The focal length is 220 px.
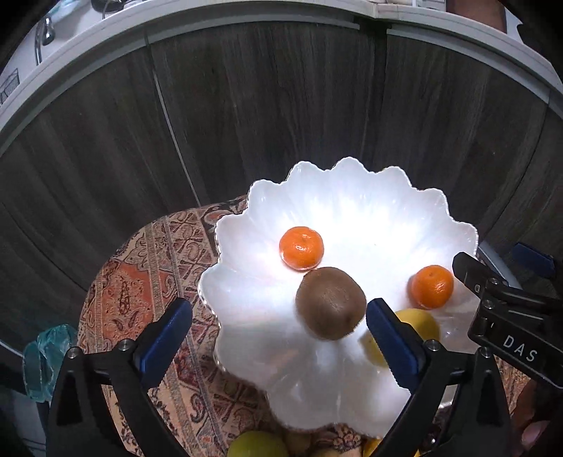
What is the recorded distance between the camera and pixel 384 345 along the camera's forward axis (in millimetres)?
83

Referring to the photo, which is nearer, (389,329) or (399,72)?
(389,329)

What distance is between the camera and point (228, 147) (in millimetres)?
363

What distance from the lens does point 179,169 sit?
1.128ft

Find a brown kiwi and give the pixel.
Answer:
[331,307]

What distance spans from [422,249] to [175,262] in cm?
30.7

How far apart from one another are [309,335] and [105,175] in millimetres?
389

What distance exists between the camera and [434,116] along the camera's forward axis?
285 millimetres

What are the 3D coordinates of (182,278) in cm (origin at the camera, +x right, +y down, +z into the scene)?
(-11.6, 4.7, 23.9)

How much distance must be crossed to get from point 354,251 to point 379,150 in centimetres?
36.8

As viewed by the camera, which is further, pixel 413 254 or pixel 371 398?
pixel 413 254

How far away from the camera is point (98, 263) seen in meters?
0.366

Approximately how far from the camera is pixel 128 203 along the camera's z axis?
32.9 cm

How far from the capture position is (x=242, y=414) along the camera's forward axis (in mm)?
146

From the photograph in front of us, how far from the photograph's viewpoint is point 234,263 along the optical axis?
197 mm

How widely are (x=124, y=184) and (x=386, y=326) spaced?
0.411 metres

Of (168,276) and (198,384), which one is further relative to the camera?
(168,276)

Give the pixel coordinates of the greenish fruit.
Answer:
[259,445]

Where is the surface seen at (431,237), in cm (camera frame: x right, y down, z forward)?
(18.2, -0.2, 21.3)
